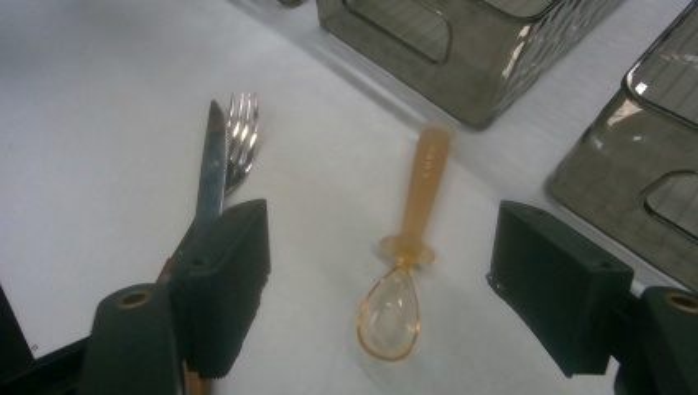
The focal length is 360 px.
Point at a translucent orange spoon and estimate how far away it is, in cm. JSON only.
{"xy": [389, 313], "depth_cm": 16.9}
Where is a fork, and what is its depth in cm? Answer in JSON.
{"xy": [242, 112], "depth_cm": 23.3}
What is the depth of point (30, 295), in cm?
18.2
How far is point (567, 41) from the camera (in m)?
0.219
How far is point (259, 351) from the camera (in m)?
0.165
